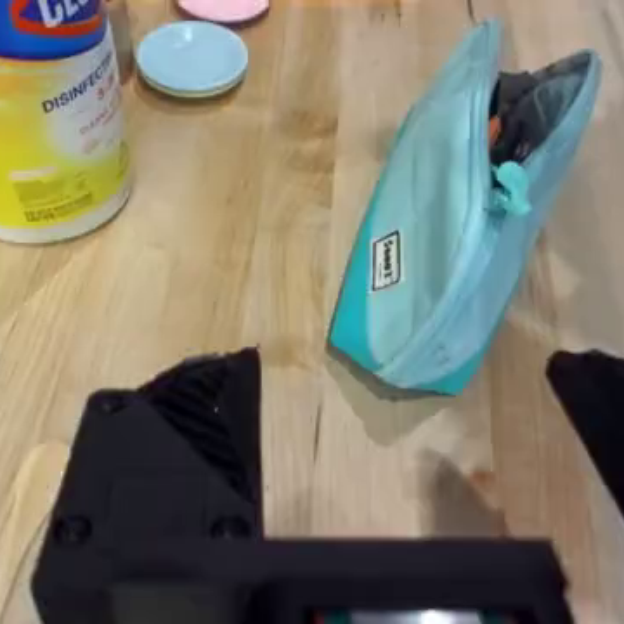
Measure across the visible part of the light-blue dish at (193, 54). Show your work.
Actual size ≈ 7.7 cm
Edges: (137, 58), (247, 58)
Apparent size = 247 − 137 = 110 px
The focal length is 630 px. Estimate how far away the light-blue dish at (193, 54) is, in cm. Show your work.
Depth = focal length × actual size ÷ apparent size = 630 × 7.7 ÷ 110 = 44.1 cm
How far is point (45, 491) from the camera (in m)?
0.298
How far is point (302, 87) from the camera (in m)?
0.461
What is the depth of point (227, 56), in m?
0.456
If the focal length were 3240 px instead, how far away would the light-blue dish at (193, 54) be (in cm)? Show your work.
Depth = focal length × actual size ÷ apparent size = 3240 × 7.7 ÷ 110 = 226.8 cm
